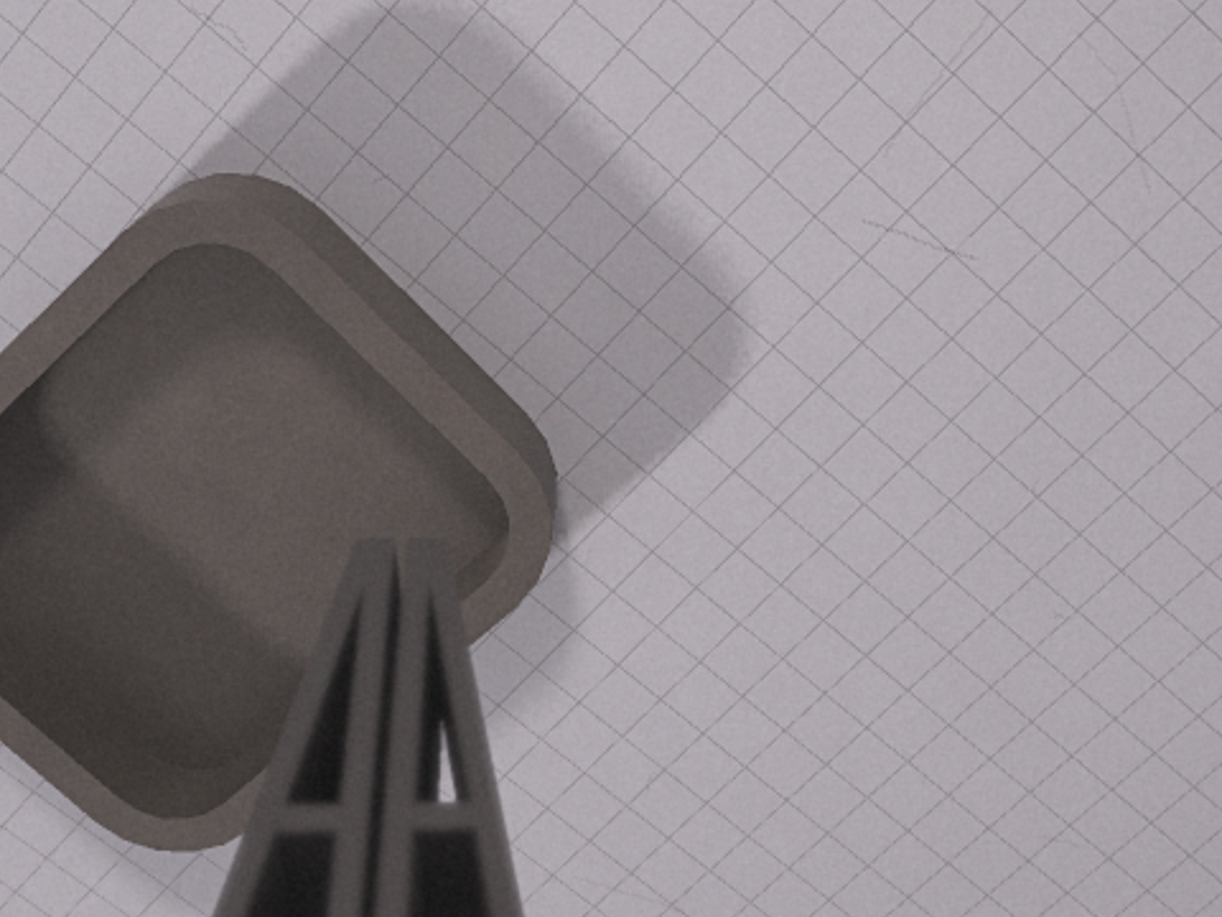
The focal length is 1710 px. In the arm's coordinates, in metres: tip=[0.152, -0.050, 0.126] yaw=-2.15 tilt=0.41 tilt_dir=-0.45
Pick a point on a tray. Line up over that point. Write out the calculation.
Tray: at (189, 503)
Where the gripper would land: (554, 90)
Error right in the image ~ -0.073 m
Error up in the image ~ -0.082 m
Image right, in the arm's axes = (cos(yaw), sin(yaw)) = (cos(-2.15), sin(-2.15)) = (-0.547, -0.837)
Image up, in the arm's axes = (-sin(yaw), cos(yaw)) = (0.837, -0.547)
Move = error right * image right + error up * image up = -0.073 * (-0.547, -0.837) + (-0.082) * (0.837, -0.547) = (-0.029, 0.106) m
New position = tip + move = (0.152, -0.050) + (-0.029, 0.106) = (0.123, 0.056) m
Length of the move = sqrt((-0.029)**2 + 0.106**2) = 0.110 m
Lined up before moving (within 0.02 m)? 0.110 >= 0.02, so no
